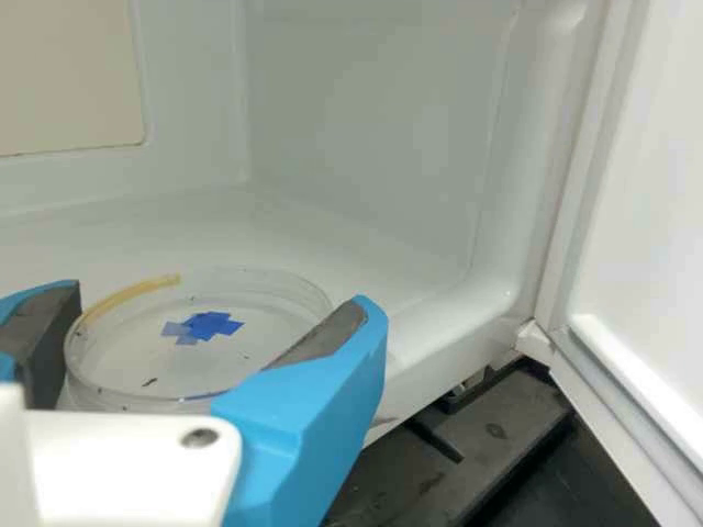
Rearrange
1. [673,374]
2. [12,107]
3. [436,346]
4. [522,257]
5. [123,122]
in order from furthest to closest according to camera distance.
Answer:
[123,122]
[12,107]
[522,257]
[436,346]
[673,374]

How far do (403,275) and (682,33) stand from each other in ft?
0.550

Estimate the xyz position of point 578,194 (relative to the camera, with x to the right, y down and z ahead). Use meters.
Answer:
(0.101, -0.031, 0.220)

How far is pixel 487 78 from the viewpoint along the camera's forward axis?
23.7 centimetres

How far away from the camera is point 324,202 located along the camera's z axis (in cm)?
36.3

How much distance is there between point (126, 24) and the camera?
1.095 ft

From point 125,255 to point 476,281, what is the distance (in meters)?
0.212

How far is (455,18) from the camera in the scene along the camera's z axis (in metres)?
0.244

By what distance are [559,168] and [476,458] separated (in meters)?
0.141

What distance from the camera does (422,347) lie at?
0.212m

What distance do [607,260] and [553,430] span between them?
9.2 centimetres

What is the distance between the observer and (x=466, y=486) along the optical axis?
0.210 meters

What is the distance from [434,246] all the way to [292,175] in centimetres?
14.9

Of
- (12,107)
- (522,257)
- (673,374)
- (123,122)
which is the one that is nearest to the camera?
(673,374)

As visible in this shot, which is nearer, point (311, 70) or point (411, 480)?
point (411, 480)

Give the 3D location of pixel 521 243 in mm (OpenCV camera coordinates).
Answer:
(84, -10, 244)

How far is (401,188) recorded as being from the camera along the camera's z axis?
298mm

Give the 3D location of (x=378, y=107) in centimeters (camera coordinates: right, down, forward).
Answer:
(1.4, -9.8, 29.9)

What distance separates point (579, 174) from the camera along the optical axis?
21.8 cm

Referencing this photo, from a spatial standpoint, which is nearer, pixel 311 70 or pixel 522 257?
pixel 522 257

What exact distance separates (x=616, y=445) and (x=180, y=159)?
351 millimetres

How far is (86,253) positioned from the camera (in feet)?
0.972

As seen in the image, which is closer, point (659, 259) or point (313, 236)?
point (659, 259)
